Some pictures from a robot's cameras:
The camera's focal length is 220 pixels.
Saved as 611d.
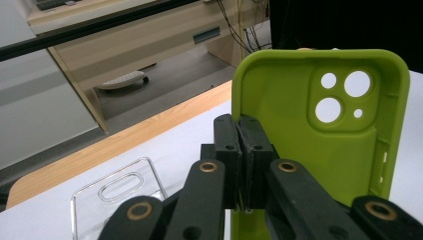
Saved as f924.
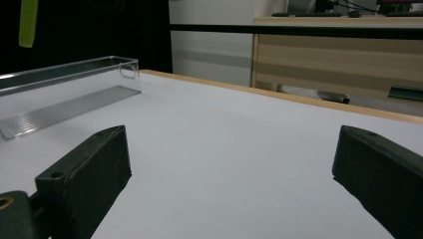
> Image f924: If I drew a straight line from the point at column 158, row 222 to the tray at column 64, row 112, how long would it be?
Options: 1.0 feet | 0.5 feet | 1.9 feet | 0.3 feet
1.0 feet
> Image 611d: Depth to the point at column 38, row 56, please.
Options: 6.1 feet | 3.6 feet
3.6 feet
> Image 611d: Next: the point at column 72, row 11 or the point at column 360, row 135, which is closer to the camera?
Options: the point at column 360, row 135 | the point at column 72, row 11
the point at column 360, row 135
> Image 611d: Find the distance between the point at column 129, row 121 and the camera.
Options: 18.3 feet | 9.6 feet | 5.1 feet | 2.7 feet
5.1 feet
